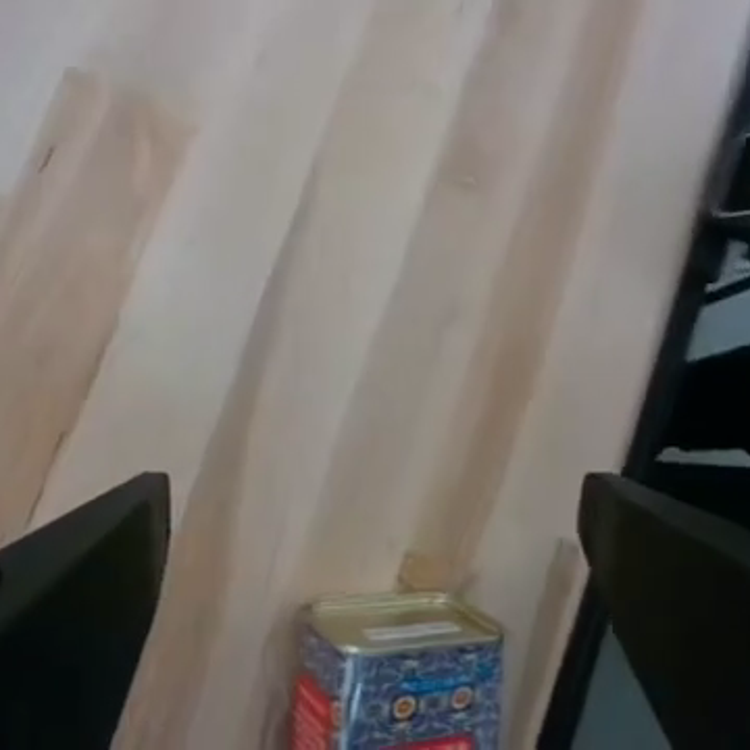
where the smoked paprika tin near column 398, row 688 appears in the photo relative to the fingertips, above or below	below
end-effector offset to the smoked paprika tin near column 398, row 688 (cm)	1.5 to the right, 11.1 down and 7.3 forward
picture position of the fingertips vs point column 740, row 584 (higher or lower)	higher
